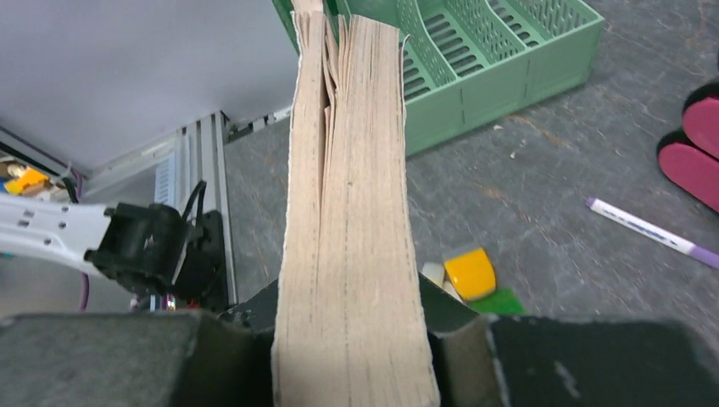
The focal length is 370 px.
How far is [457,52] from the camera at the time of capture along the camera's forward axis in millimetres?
544

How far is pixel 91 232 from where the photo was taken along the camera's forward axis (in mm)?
350

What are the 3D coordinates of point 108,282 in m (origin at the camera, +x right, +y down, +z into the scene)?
(-0.364, 0.114, 0.532)

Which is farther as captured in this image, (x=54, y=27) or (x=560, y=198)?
(x=54, y=27)

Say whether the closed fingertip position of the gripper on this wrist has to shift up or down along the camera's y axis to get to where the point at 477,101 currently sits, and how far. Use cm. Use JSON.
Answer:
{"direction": "up", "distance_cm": 14.0}

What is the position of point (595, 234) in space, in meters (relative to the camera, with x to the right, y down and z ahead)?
(0.241, 0.030, 0.368)

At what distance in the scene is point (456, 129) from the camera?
46.4 centimetres

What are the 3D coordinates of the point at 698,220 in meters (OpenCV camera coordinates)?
(0.325, 0.014, 0.347)

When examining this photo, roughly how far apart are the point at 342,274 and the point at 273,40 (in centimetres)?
59.2

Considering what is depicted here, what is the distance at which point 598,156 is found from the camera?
406 millimetres

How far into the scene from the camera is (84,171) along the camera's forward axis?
67.3 cm

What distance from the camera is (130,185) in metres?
0.627

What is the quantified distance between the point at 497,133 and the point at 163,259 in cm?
40.9

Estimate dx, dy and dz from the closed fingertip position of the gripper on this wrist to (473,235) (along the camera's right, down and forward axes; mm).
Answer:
(130, 17, 256)

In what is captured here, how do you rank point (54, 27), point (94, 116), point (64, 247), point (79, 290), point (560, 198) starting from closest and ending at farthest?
point (64, 247) → point (560, 198) → point (54, 27) → point (79, 290) → point (94, 116)

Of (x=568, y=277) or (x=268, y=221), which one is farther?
(x=268, y=221)

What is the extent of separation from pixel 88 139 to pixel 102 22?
8.93 inches

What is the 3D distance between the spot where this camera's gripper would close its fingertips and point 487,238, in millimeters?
289

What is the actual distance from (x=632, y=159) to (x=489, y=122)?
0.160 m

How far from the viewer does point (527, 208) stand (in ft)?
1.319

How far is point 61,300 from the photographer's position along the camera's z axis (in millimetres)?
543

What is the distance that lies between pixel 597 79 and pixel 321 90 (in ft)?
1.617

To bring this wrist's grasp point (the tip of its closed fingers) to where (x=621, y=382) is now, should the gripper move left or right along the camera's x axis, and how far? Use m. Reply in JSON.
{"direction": "right", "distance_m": 0.028}

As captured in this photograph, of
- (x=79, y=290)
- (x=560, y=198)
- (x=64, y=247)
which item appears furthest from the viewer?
(x=79, y=290)

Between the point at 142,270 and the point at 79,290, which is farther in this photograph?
the point at 79,290

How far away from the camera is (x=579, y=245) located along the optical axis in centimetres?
36.7

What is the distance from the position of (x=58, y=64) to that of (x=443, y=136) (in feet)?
1.809
